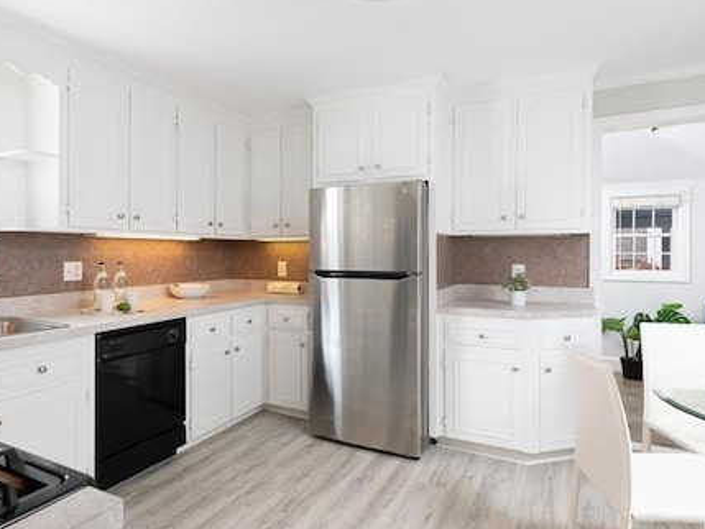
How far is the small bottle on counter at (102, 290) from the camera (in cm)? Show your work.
Edge pixels: (103, 261), (103, 313)
True span ≈ 33.4 cm
Apparent span = 313 − 261 = 52 px
Focal length ≈ 490 px
Depth = focal length × true span ÷ apparent span = 490 × 33.4 ÷ 52 = 314.7 cm
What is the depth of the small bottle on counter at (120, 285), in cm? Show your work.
Edge pixels: (120, 260), (120, 303)
True span ≈ 27.8 cm
Apparent span = 303 − 260 = 43 px
Depth = focal length × true span ÷ apparent span = 490 × 27.8 ÷ 43 = 316.8 cm
